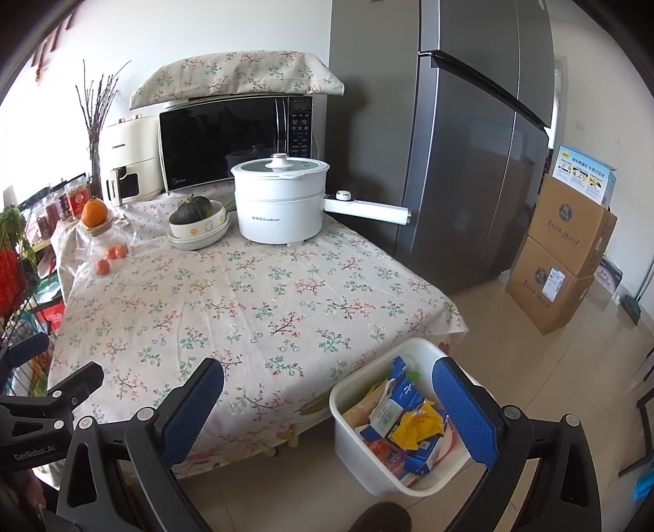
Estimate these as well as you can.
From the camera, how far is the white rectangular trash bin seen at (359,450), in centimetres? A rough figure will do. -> 30 centimetres
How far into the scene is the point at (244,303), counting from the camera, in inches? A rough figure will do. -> 16 inches
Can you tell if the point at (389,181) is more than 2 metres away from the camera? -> no
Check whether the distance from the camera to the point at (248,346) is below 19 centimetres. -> no
